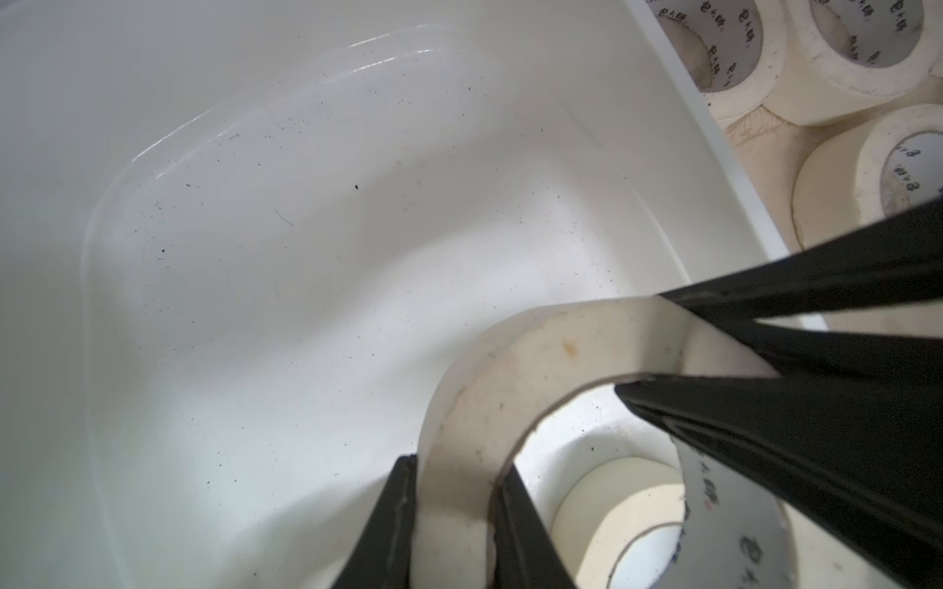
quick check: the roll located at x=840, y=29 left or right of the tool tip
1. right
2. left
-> 1
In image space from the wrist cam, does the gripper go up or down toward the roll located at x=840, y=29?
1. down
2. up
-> 2
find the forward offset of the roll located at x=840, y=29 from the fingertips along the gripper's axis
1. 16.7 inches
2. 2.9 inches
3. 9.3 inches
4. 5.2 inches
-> 3
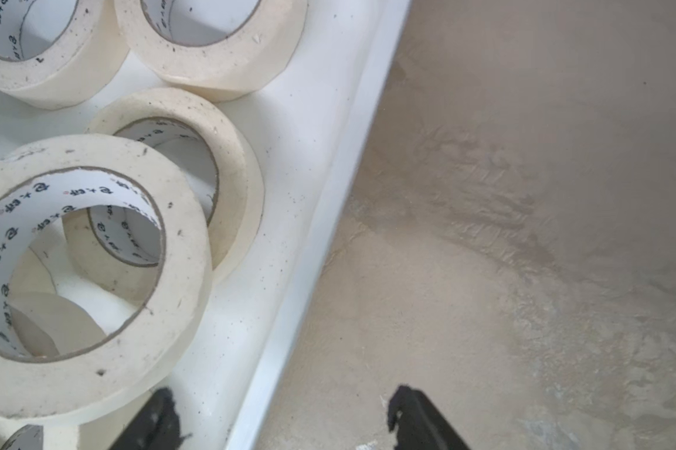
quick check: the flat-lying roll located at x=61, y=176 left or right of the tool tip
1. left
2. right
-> 1
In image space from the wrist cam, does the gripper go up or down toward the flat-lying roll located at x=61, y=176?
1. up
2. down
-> 1
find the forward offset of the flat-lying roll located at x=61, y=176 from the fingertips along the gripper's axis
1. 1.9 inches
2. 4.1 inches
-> 2
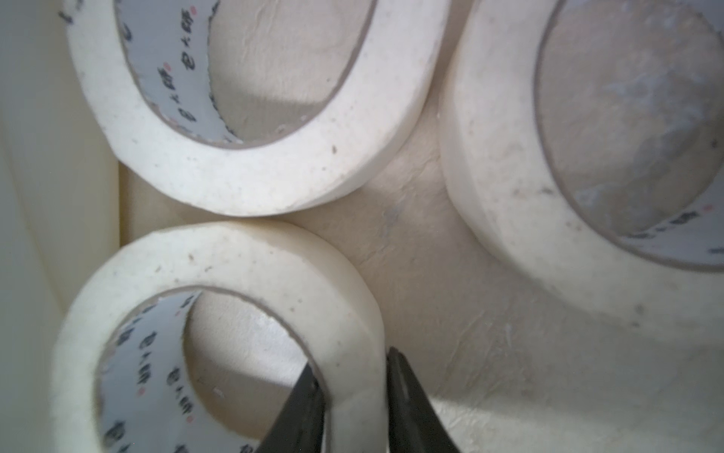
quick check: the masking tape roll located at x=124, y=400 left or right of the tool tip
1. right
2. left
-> 2
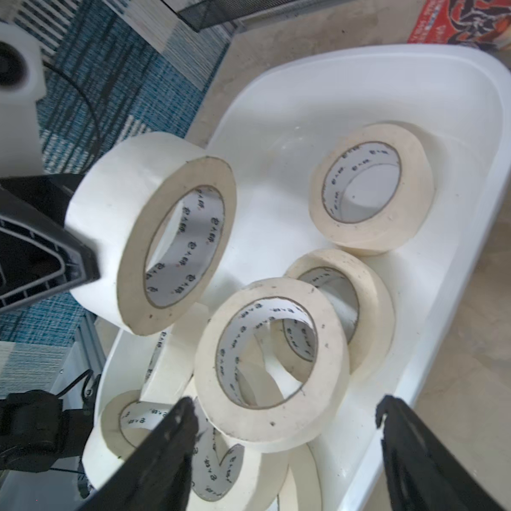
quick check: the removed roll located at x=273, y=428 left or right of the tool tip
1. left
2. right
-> 1
